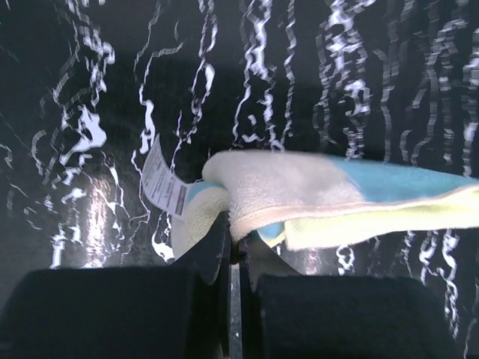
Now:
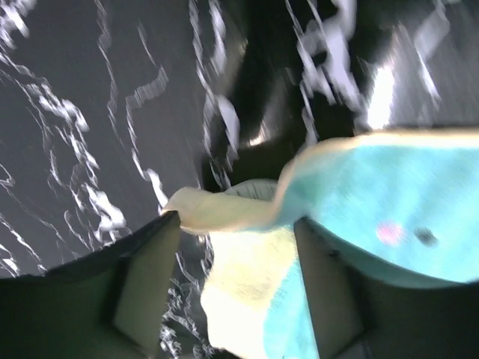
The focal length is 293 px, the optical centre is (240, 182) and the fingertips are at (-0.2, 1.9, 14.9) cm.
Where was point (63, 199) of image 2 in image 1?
[49, 117]
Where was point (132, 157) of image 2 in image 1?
[139, 89]
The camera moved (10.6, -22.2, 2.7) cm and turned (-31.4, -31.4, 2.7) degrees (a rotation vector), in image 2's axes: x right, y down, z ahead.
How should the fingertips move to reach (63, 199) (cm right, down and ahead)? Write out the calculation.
Match in image 1: (49, 117)
Lens distortion: small
Without the rotation = (49, 117) rotated by (31.4, 31.4, -2.7) degrees = (203, -56)
Shift in y = -56 - 199 = -255 px
Pixels from centre = -56 - 182 = -238 px
Depth = (focal length * move down - pixels from centre * move ahead) / shift = (293 * (-22.2) - (-238) * 2.7) / (-255) = (-6504.6 - (-642.6)) / (-255) = -5862 / (-255) = 23.0 cm
Right of the camera = (x - centre x) * depth / focal length = (63 - 240) * 23.0 / 293 = -13.9 cm
Down from the camera = (y - centre y) * depth / focal length = (199 - 182) * 23.0 / 293 = 1.3 cm
From the fingertips = (right, down, depth) - fingertips = (-13.9, 1.3, 23.0) - (-0.2, 1.9, 14.9) = (-13.7, -0.6, 8.1) cm
Would the fingertips close on that exact spot? no
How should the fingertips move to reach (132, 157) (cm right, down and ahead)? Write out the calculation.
Match in image 1: (139, 89)
Lens distortion: small
Without the rotation = (139, 89) rotated by (31.4, 31.4, -2.7) degrees = (291, -142)
Shift in y = -142 - 157 = -299 px
Pixels from centre = -142 - 182 = -324 px
Depth = (focal length * move down - pixels from centre * move ahead) / shift = (293 * (-22.2) - (-324) * 2.7) / (-299) = (-6504.6 - (-874.8)) / (-299) = -5629.8 / (-299) = 18.8 cm
Right of the camera = (x - centre x) * depth / focal length = (132 - 240) * 18.8 / 293 = -6.9 cm
Down from the camera = (y - centre y) * depth / focal length = (157 - 182) * 18.8 / 293 = -1.6 cm
From the fingertips = (right, down, depth) - fingertips = (-6.9, -1.6, 18.8) - (-0.2, 1.9, 14.9) = (-6.7, -3.5, 3.9) cm
Would the fingertips close on that exact spot? no
